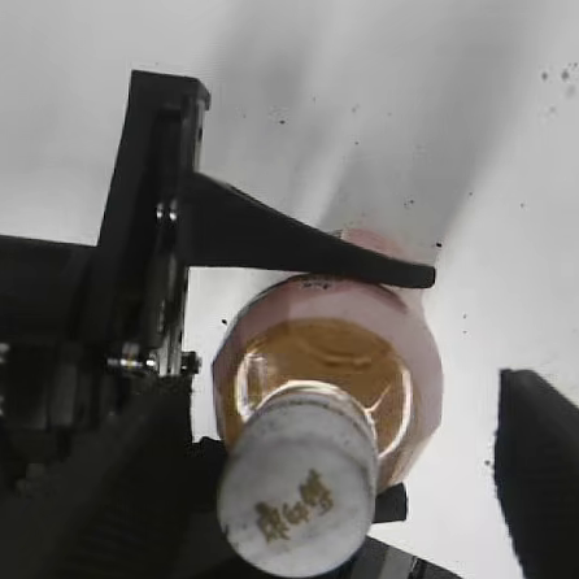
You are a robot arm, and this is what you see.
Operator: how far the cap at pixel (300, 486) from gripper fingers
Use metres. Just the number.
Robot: 0.015
